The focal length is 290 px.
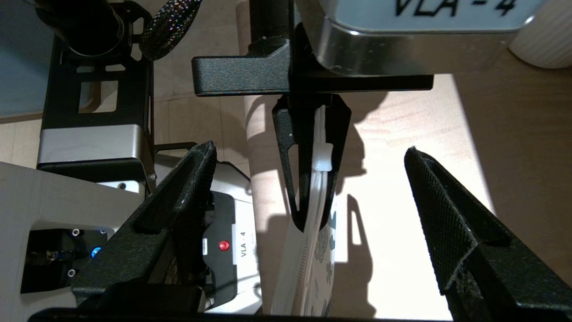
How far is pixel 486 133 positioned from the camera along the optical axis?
0.905 ft

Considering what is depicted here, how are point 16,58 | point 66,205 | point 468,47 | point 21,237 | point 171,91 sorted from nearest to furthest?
point 468,47 → point 21,237 → point 66,205 → point 16,58 → point 171,91

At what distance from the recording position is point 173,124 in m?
1.16

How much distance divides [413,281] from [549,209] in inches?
5.56

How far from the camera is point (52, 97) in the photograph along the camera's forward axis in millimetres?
442

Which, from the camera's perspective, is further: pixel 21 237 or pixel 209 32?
pixel 209 32

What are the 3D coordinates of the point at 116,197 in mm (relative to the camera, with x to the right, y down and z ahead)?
(-215, 46, 353)

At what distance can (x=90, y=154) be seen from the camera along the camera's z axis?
0.41m

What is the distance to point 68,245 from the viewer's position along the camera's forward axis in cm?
39.8

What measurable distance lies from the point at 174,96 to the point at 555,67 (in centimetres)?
119.7

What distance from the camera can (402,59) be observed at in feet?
0.20

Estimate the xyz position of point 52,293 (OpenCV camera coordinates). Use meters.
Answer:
(-0.208, 0.116, 0.248)

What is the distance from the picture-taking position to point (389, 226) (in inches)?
10.03

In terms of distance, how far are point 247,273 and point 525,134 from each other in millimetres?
660

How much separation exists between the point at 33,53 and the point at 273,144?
1.06 m

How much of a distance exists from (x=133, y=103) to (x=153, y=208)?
43.4 cm

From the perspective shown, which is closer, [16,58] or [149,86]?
[149,86]

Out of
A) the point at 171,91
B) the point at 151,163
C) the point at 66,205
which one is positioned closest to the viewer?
the point at 66,205

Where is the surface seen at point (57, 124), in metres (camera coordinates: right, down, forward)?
(-0.350, -0.054, 0.427)

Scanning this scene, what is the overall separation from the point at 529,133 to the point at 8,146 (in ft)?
5.62

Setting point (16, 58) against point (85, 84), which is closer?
point (85, 84)

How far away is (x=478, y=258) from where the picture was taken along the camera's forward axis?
71mm

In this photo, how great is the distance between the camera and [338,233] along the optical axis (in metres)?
0.25
